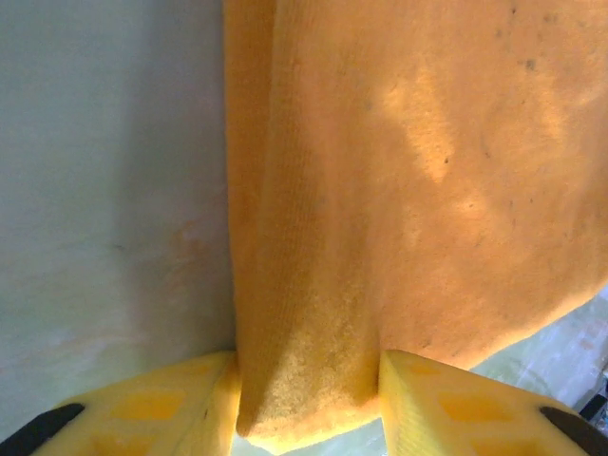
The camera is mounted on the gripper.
point (334,267) distance to camera: 8.2 cm
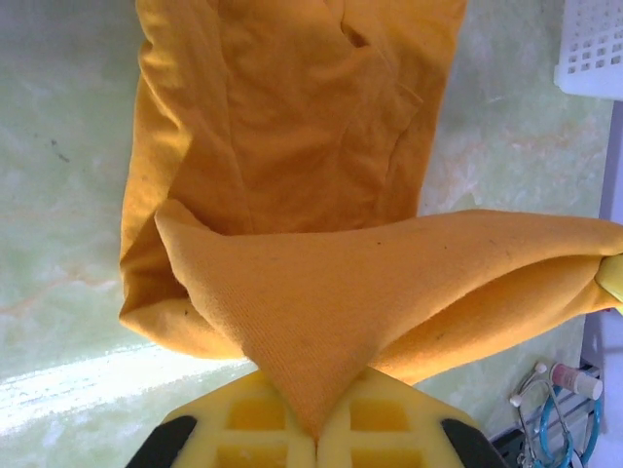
point (491,33) distance to camera: 34.3 cm
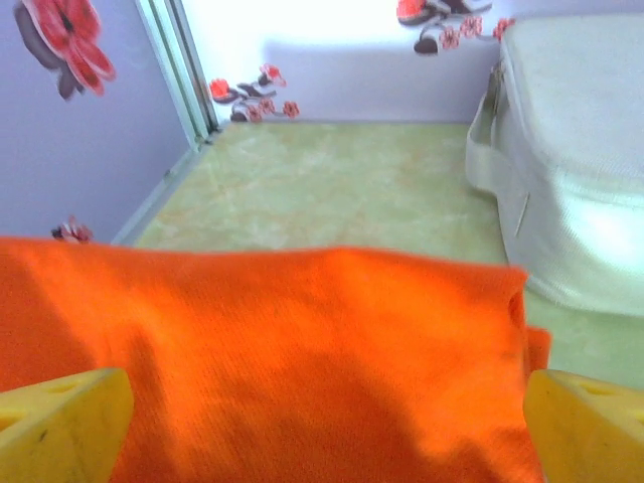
point (429,317) distance to camera: 12.9 cm
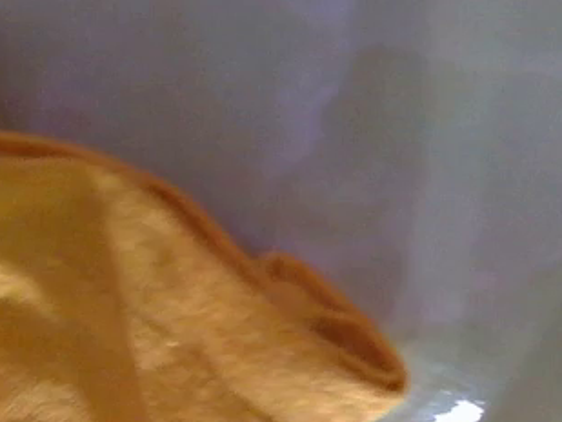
point (539,297) distance to camera: 7.3 cm
